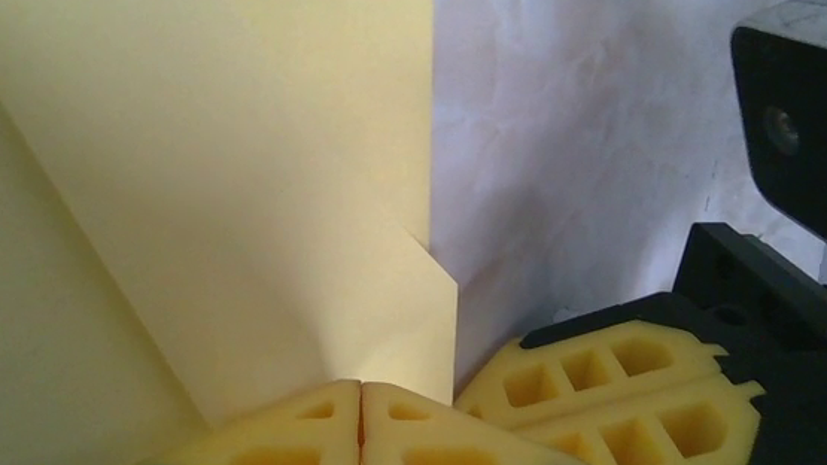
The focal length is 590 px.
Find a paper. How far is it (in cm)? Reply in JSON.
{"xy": [258, 255], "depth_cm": 8.4}
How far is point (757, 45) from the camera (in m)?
0.11
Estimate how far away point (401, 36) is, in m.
0.10
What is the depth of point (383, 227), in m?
0.10
